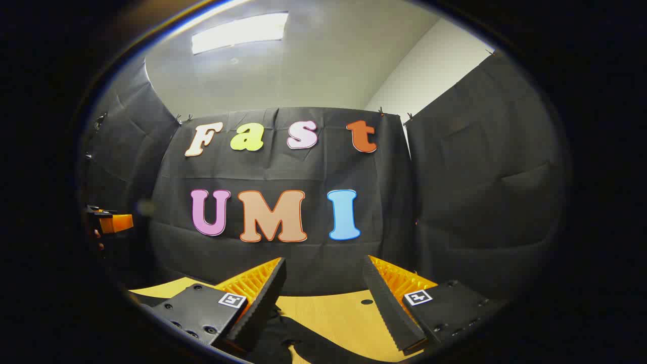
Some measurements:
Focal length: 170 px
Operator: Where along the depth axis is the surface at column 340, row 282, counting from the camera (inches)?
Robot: In camera coordinates, the surface at column 340, row 282 has a depth of 32.5 inches.
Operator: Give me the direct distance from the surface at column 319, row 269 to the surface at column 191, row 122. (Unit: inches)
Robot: A straight line from the surface at column 319, row 269 to the surface at column 191, row 122 would be 61.6 inches long.
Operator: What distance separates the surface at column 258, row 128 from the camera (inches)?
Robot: The distance from the camera to the surface at column 258, row 128 comes out to 39.7 inches.
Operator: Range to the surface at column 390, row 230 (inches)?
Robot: The distance from the camera to the surface at column 390, row 230 is 38.1 inches.
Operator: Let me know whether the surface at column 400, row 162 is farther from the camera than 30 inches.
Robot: Yes
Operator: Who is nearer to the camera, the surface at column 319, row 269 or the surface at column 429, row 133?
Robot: Comparing the surface at column 319, row 269 and the surface at column 429, row 133, the smaller distance from the camera belongs to the surface at column 319, row 269.
